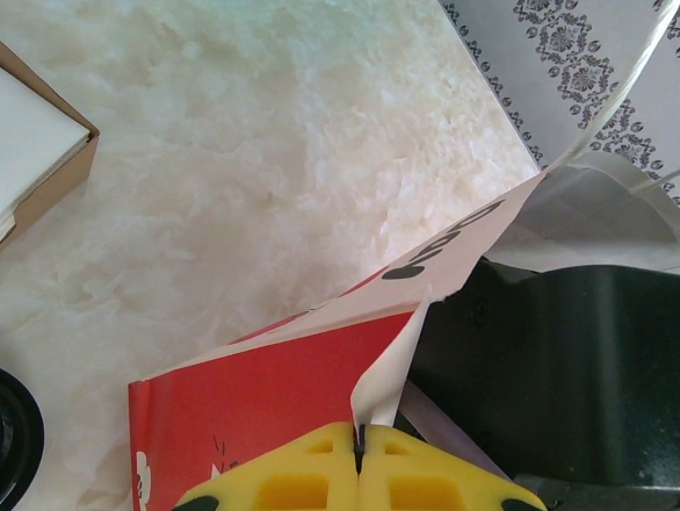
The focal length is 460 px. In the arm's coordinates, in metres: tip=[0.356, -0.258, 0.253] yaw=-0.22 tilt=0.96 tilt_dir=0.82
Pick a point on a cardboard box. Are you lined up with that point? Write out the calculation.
Cardboard box: pixel (74, 171)
Going straight down, the gripper lands at: (237, 443)
Gap right in the picture ≈ -0.060 m
Gap up in the picture ≈ 0.146 m
Picture right, in the arm's axes = (cos(yaw), sin(yaw)) = (cos(-0.22), sin(-0.22)) = (0.976, -0.218)
Picture up, in the arm's axes = (-sin(yaw), cos(yaw)) = (0.218, 0.976)
Move = gap right · picture right + gap up · picture up = -0.060 · (0.976, -0.218) + 0.146 · (0.218, 0.976) = (-0.027, 0.156) m
Target = tip + move = (0.356, -0.258) + (-0.027, 0.156) = (0.329, -0.102) m
Distance to move = √((-0.027)² + 0.156²) = 0.158 m
Lined up (within 0.02 m)? 0.158 ≥ 0.02, so no
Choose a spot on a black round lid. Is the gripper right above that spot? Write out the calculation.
Black round lid: pixel (17, 418)
Going straight down, the gripper lands at: (237, 443)
Gap right in the picture ≈ -0.059 m
Gap up in the picture ≈ 0.008 m
Picture right, in the arm's axes = (cos(yaw), sin(yaw)) = (cos(-0.22), sin(-0.22)) = (0.976, -0.218)
Picture up, in the arm's axes = (-sin(yaw), cos(yaw)) = (0.218, 0.976)
Move = gap right · picture right + gap up · picture up = -0.059 · (0.976, -0.218) + 0.008 · (0.218, 0.976) = (-0.056, 0.021) m
Target = tip + move = (0.356, -0.258) + (-0.056, 0.021) = (0.300, -0.237) m
Distance to move = √((-0.056)² + 0.021²) = 0.060 m
Lined up (within 0.02 m)? 0.060 ≥ 0.02, so no
